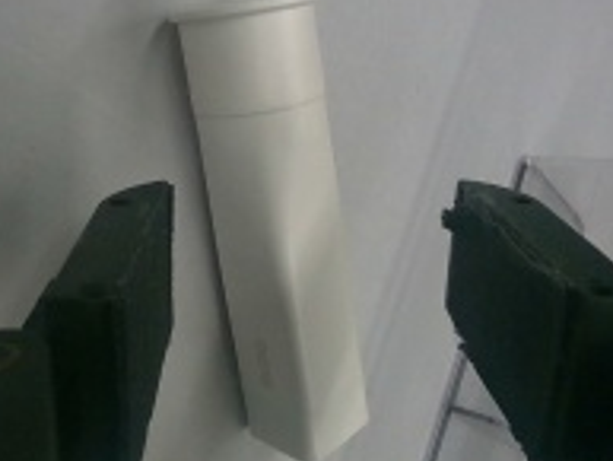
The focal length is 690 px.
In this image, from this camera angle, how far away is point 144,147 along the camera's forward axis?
0.123 m

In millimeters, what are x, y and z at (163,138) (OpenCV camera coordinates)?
(-27, -17, 126)

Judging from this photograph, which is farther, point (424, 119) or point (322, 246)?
point (424, 119)

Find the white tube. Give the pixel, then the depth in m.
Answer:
[271,211], 0.121 m

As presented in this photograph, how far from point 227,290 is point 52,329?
0.225 ft

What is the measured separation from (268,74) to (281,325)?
4.7 centimetres

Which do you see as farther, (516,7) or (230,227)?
(516,7)

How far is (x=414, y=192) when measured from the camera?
0.604 ft

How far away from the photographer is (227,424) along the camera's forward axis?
0.145 metres

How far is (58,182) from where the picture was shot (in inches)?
4.41

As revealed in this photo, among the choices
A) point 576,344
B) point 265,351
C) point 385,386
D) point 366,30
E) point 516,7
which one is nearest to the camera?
point 576,344

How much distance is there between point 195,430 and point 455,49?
0.398 ft

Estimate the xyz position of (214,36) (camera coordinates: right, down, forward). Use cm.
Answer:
(-1.5, -3.1, 11.0)

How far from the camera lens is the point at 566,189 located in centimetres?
21.1

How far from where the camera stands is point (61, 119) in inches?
4.37

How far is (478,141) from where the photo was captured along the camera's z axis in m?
0.203

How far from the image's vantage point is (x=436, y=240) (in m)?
0.193

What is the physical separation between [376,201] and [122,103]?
7.5 centimetres
